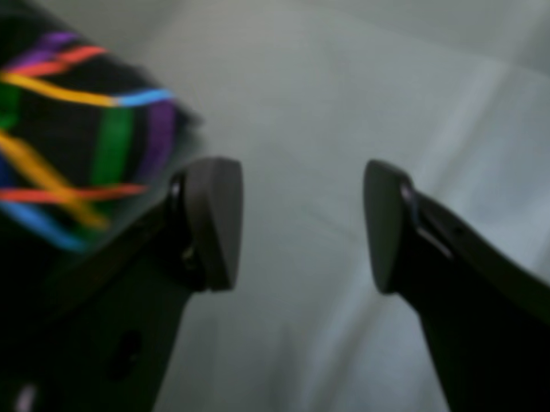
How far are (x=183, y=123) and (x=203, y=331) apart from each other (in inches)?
5.49

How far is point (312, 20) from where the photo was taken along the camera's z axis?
0.241 meters

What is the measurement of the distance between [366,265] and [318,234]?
1.72 inches

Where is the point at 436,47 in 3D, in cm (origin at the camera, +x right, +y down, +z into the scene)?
(13.8, -13.6, 25.6)

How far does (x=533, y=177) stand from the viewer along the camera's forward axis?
25.9 centimetres

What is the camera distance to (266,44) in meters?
0.234

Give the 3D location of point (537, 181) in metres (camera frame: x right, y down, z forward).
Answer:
(0.235, -0.022, 0.260)

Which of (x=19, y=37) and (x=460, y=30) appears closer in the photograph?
(x=19, y=37)

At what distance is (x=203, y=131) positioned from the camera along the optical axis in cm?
22.2

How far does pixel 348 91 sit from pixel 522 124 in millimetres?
166

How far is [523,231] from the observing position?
0.254 m

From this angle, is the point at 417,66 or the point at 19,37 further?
the point at 417,66

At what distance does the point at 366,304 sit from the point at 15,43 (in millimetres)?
286

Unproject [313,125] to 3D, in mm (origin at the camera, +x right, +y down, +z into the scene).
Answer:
(29, -60, 234)

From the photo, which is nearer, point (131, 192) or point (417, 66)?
point (131, 192)

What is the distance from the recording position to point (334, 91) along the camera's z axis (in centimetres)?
23.9

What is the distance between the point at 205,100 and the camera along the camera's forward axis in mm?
224

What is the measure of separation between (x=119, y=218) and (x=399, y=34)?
0.835 ft

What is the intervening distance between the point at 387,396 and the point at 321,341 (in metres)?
0.066

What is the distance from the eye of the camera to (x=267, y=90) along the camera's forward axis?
231 mm

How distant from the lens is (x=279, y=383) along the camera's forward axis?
21.3cm
